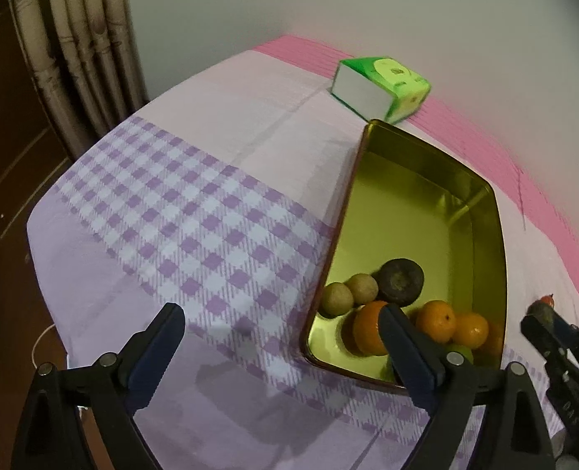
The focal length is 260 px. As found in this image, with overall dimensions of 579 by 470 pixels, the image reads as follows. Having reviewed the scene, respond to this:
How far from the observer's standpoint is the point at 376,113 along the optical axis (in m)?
0.292

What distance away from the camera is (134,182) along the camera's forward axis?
216mm

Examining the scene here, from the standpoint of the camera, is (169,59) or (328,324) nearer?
(328,324)

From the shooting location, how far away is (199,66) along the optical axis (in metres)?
0.632

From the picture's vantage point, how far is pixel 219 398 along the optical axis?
14.9 cm

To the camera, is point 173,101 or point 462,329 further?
point 173,101

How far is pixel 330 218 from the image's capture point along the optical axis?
0.227m

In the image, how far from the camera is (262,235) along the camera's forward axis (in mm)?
209

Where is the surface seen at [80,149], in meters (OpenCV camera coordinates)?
(-0.820, -0.340, 0.715)

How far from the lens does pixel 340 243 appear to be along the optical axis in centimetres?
21.7

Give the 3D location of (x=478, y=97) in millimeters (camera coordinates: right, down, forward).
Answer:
(364, -260, 334)

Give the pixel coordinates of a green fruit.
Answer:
(463, 352)

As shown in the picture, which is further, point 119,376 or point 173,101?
point 173,101

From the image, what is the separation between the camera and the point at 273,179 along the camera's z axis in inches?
9.33

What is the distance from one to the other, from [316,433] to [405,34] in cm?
58.2

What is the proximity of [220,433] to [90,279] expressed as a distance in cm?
16.2

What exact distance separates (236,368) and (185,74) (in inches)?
34.67

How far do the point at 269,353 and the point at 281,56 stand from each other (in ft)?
1.466
